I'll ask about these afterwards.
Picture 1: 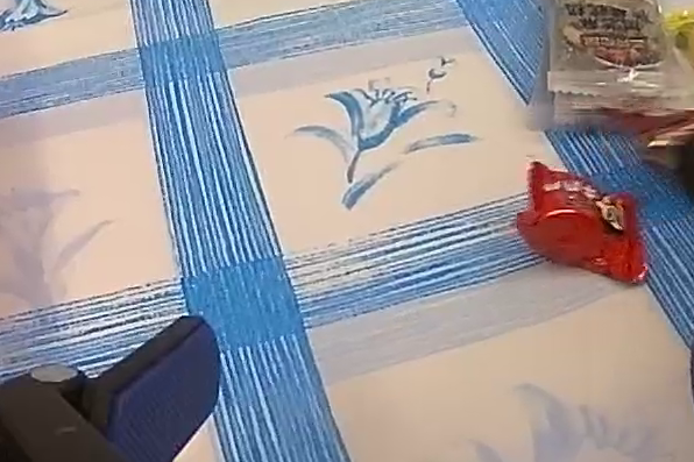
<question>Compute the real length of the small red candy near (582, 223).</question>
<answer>Roughly 3.5 cm at its longest.</answer>
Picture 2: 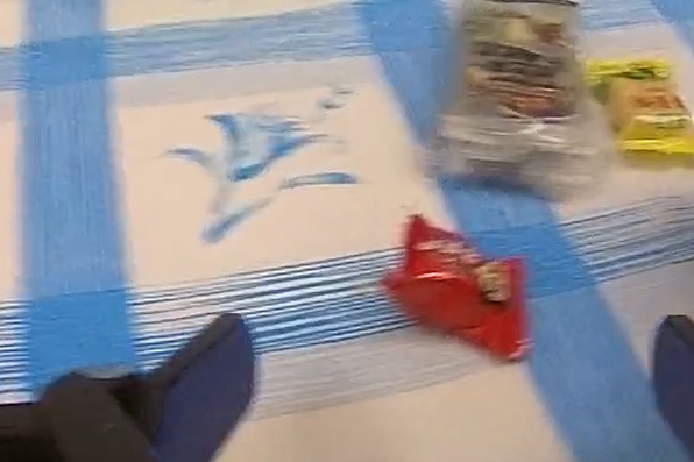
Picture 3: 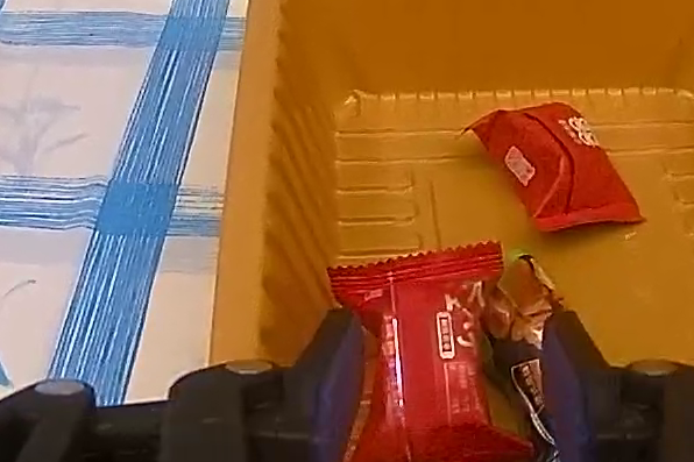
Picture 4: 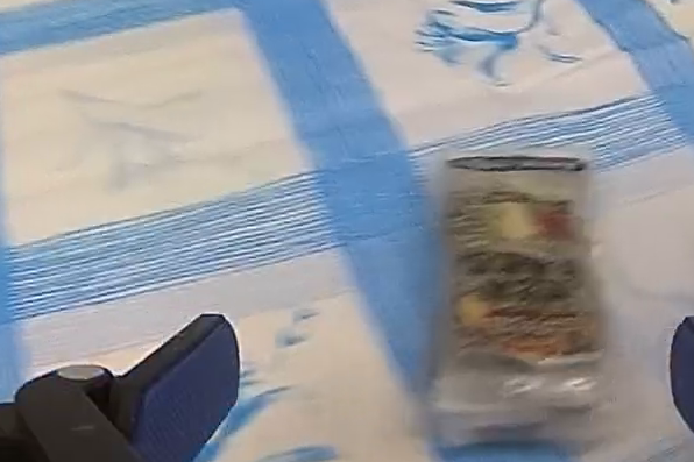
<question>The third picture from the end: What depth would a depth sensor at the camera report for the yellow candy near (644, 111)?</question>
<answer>Its depth is about 27.0 cm.</answer>
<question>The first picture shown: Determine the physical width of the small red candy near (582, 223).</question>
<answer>About 2.2 cm across.</answer>
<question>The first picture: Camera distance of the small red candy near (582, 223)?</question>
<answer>Roughly 22.6 cm from the viewpoint.</answer>
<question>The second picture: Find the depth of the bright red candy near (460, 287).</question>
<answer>20.5 cm, roughly.</answer>
